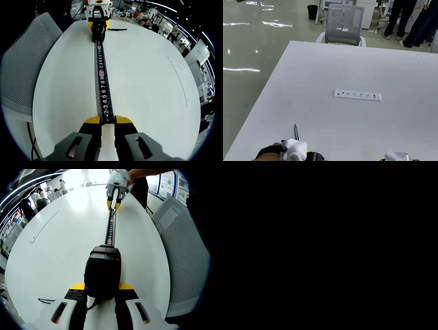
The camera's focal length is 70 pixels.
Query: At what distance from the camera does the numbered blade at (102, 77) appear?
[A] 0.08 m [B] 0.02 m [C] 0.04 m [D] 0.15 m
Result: D
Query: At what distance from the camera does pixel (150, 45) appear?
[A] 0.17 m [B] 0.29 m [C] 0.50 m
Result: B
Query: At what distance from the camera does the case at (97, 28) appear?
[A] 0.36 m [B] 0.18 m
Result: B
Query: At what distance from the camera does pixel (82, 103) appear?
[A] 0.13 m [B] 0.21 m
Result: A
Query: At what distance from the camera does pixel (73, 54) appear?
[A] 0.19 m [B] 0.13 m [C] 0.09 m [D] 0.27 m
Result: A
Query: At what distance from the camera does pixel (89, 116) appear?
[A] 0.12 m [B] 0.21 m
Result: A
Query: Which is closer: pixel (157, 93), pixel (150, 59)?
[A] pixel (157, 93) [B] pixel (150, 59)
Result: A
